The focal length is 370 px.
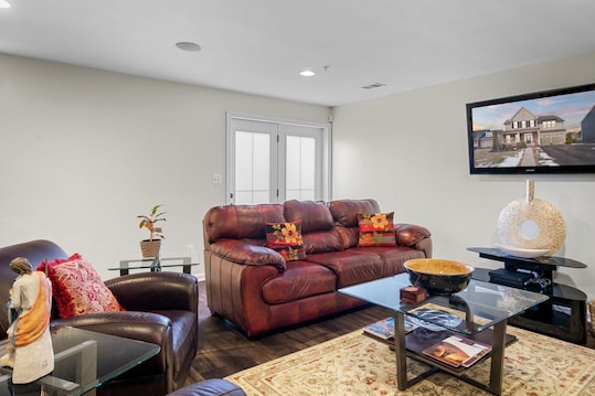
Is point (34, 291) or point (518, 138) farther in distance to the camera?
point (518, 138)

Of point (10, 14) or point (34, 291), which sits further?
point (10, 14)

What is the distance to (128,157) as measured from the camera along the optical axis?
4190 millimetres

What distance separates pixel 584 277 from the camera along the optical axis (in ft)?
10.5

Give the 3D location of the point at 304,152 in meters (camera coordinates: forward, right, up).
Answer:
(5.87, 0.11, 0.73)

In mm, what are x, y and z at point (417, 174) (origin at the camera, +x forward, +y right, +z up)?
(4650, 1563, 301)

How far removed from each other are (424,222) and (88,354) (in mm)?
4009

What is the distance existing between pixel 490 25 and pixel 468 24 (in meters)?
0.18

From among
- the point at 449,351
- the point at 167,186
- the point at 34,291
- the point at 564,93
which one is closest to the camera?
the point at 34,291

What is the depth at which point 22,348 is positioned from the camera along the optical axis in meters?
1.13

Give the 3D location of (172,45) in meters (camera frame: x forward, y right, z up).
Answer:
(3.21, -1.08, 1.33)

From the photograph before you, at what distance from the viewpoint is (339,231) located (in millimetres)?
3976

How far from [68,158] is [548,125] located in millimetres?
4737

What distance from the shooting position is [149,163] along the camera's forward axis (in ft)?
14.2

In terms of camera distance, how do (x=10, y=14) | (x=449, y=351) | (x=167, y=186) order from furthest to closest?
(x=167, y=186) > (x=10, y=14) > (x=449, y=351)

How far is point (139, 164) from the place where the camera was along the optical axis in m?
4.27

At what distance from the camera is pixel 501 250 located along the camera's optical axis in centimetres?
330

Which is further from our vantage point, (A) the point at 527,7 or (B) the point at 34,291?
(A) the point at 527,7

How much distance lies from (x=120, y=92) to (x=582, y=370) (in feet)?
15.7

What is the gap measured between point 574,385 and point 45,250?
3131mm

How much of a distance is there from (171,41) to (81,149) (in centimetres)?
166

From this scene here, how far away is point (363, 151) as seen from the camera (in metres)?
5.42

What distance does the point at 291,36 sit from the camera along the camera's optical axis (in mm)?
2944
